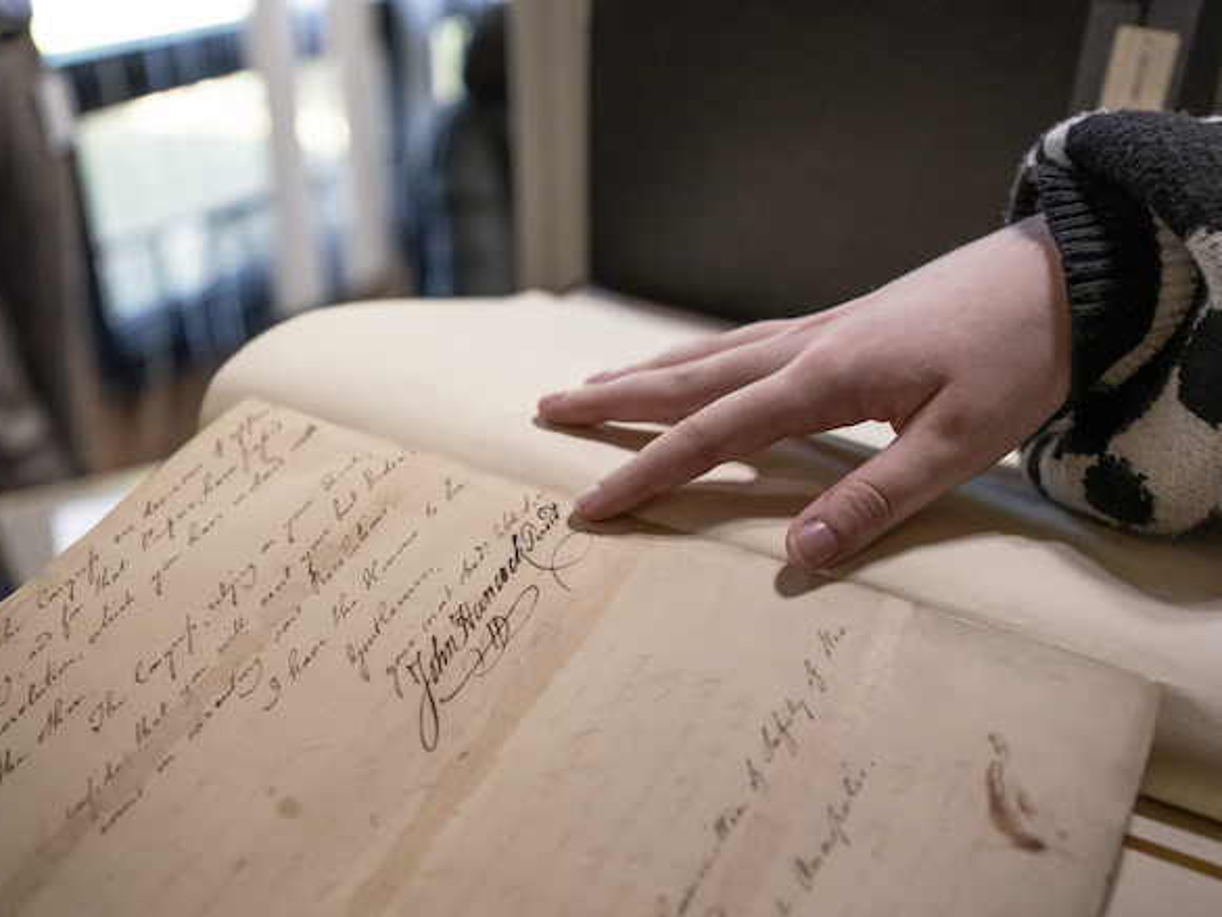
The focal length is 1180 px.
- What's the depth to the cuff of sweater?
- About 41.4 centimetres
- Work out how far the spot at (1062, 299) is from the camera's viewpoint.
- About 42.7 centimetres
- Roughly how far is the spot at (1062, 299) from the cuff of sweater at (1101, 268) in the actual scene?
- About 1.8 centimetres
